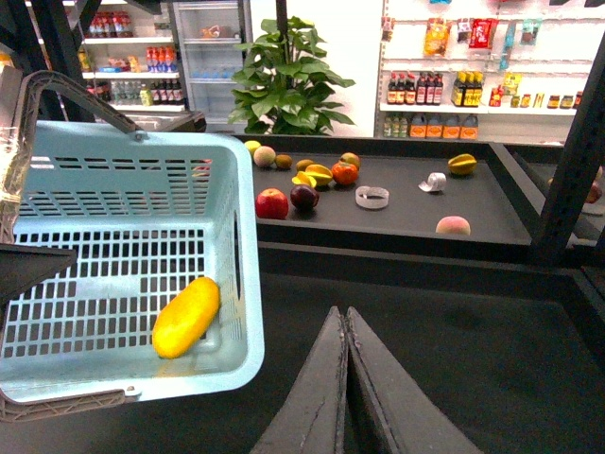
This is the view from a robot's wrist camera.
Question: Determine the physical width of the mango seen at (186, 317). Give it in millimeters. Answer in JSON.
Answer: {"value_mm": 66}

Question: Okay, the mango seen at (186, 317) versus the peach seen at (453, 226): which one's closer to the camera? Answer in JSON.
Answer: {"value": "mango"}

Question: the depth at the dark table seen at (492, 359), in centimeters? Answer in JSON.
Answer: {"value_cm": 63.1}

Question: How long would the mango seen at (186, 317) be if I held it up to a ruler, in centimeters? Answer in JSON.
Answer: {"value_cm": 11.7}

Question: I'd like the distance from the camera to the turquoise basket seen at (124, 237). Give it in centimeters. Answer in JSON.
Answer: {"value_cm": 59.0}

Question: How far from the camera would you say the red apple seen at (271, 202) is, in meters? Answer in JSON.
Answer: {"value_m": 0.998}

